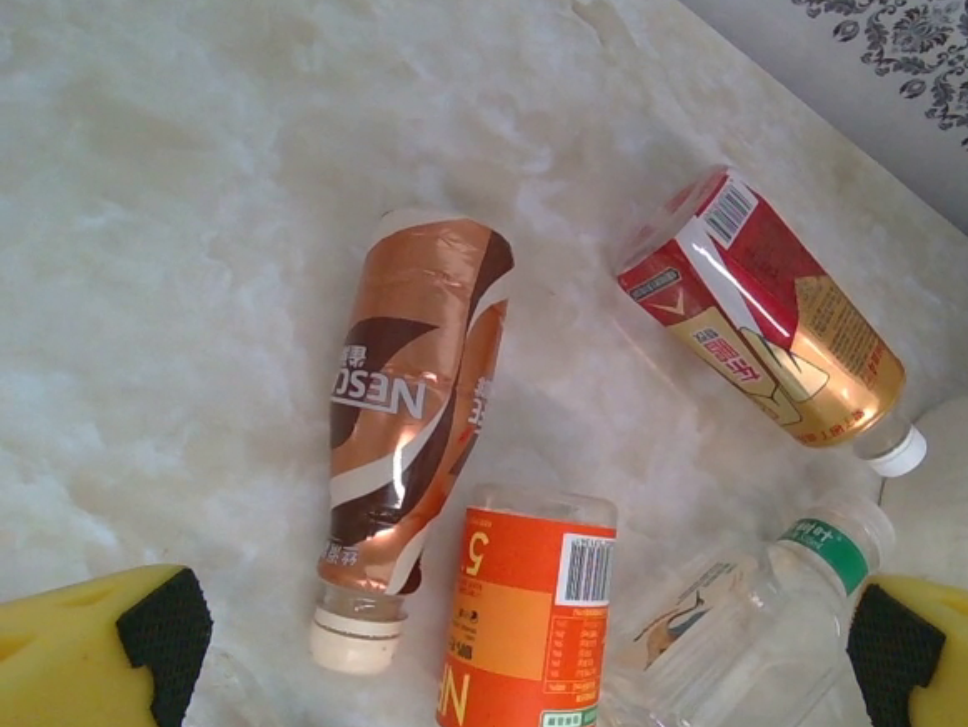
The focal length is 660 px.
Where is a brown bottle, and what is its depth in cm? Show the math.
Pixel: (409, 434)
Endpoints: (341, 669), (453, 218)
Span in pixels = √((453 − 341)² + (669 − 218)²) = 465 px
True span ≈ 16.2 cm
Depth = focal length × true span / span in pixels = 660 × 16.2 / 465 = 23.0 cm
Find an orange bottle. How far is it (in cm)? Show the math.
Pixel: (525, 626)
Endpoints: (451, 613), (605, 632)
Span in pixels = √((605 − 451)² + (632 − 613)²) = 155 px
True span ≈ 5.5 cm
Depth = focal length × true span / span in pixels = 660 × 5.5 / 155 = 23.4 cm
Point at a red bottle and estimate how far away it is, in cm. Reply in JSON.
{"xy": [767, 334], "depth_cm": 29.5}
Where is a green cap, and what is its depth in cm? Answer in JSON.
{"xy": [828, 552], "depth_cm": 29.5}
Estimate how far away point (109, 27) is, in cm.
26.7
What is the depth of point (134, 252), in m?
0.251
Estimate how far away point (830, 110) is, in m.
0.440
